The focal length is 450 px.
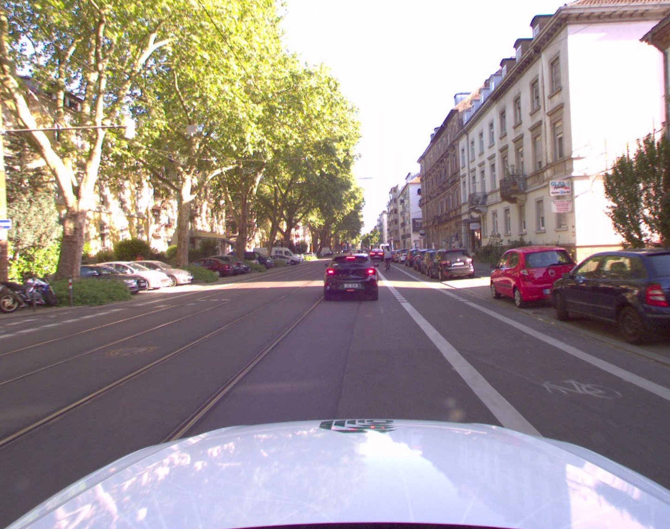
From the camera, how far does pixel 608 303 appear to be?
24.4 feet

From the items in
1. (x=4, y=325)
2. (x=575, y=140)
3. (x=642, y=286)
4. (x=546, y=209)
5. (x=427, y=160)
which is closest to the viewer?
(x=642, y=286)

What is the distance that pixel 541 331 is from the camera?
831 cm

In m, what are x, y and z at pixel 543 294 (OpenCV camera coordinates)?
(5.18, 0.72, 11.04)

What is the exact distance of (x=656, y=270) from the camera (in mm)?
7717

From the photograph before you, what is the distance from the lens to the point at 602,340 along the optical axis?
7322mm

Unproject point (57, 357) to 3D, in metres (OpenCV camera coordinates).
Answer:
(-4.31, 1.42, 7.25)

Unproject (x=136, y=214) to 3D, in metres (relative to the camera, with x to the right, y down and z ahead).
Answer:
(-19.28, -4.85, 44.63)

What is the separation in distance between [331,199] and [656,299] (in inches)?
1935

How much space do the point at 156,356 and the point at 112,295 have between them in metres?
11.7

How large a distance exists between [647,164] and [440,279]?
10.8 meters

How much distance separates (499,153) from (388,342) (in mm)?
28866

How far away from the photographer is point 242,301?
48.1 ft

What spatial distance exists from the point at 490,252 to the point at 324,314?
86.1ft

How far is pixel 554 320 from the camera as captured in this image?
30.5 ft

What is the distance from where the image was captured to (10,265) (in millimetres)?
24386

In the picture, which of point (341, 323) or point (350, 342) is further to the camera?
point (341, 323)

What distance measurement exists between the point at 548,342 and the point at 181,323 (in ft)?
24.1

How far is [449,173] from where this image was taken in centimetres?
5100

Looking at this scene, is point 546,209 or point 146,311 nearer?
point 146,311

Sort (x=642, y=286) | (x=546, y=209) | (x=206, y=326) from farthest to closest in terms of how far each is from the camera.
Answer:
(x=546, y=209), (x=206, y=326), (x=642, y=286)

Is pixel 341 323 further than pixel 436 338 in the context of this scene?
Yes

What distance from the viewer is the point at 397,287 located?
18.4 m
